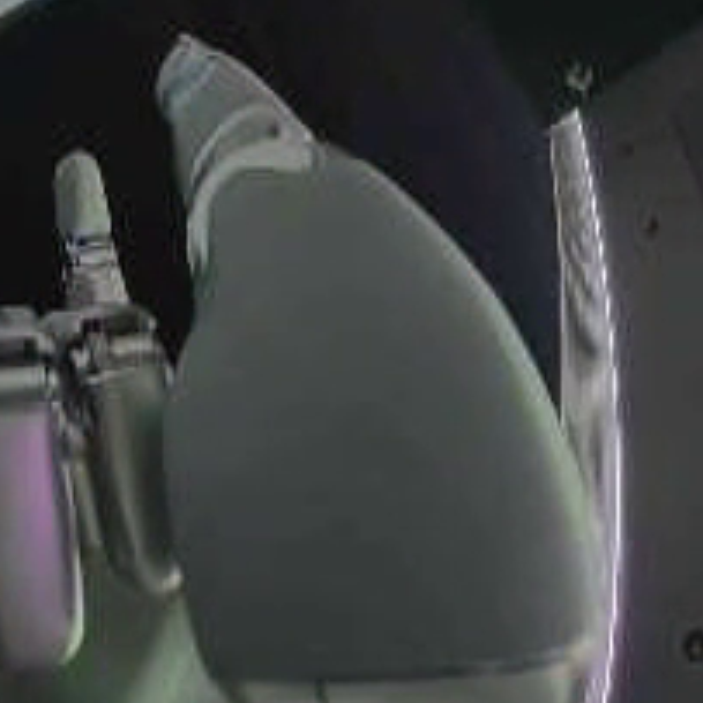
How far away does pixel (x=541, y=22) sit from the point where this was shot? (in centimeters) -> 221.8 centimeters
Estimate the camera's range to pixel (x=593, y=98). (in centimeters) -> 235.0 centimeters
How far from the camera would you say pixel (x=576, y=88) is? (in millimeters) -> 2346 millimeters
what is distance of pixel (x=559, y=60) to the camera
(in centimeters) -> 229.3 centimeters
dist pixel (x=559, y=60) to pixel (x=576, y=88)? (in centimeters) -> 15.8 centimeters
